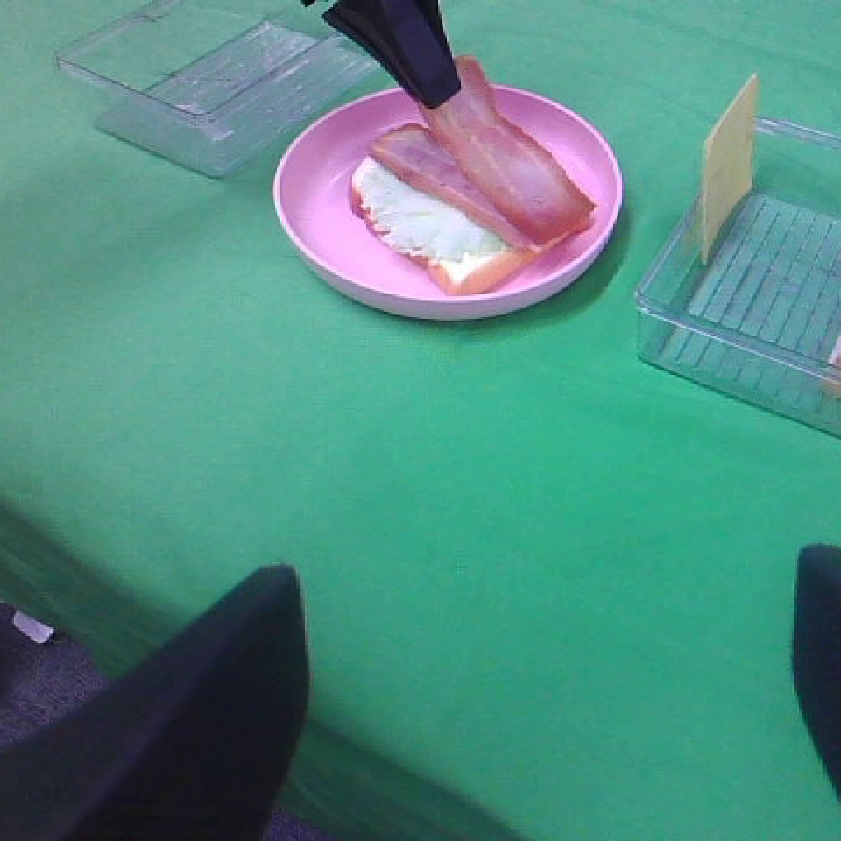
How much lateral travel brings the tool tip in line with the plate near column 333, row 240? (in m) Digits only. Positive means right.
-0.112
Robot, how far forward along the tool axis is the plate near column 333, row 240 from your fingertips? (in m) Digits only.
0.414
